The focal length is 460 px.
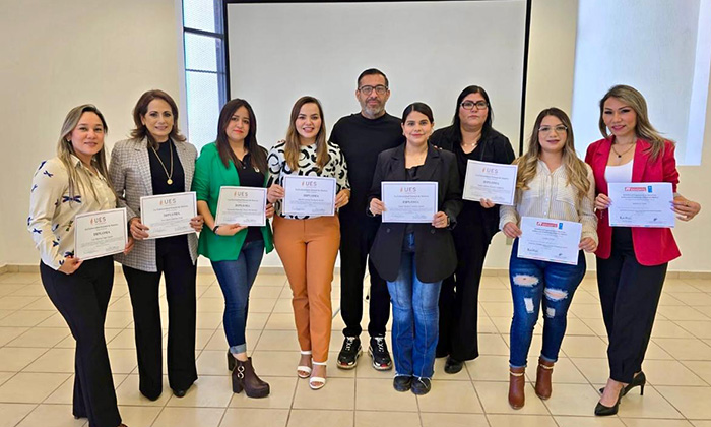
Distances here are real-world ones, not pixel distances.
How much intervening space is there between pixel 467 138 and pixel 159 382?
6.89 feet

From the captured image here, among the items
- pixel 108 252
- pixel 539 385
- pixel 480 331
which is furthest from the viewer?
pixel 480 331

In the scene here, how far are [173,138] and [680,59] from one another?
15.3 feet

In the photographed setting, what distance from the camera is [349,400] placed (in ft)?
8.04

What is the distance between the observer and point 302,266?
246 centimetres

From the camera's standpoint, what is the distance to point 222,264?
7.70ft

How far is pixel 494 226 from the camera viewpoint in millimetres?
2605

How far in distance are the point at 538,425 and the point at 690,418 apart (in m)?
0.79

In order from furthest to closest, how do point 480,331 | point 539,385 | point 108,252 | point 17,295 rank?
point 17,295, point 480,331, point 539,385, point 108,252

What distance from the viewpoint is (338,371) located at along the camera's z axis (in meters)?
2.76

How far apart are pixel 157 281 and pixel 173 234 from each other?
0.30 meters

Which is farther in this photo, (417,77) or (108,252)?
(417,77)

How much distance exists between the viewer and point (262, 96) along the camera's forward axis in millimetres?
4301

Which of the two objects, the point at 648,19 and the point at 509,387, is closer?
the point at 509,387

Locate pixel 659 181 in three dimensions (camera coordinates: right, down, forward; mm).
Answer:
(1409, -148, 2150)

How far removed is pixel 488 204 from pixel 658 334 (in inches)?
81.4

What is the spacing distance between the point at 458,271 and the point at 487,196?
56 centimetres

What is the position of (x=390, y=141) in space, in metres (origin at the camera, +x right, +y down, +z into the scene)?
(0.20, -0.40, 2.61)

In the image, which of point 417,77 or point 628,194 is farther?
point 417,77

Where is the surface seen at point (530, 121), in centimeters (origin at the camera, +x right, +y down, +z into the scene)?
(164, -86, 434)

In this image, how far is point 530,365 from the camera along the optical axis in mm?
2855

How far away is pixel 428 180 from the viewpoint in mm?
2311

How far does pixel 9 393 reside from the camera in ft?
8.24
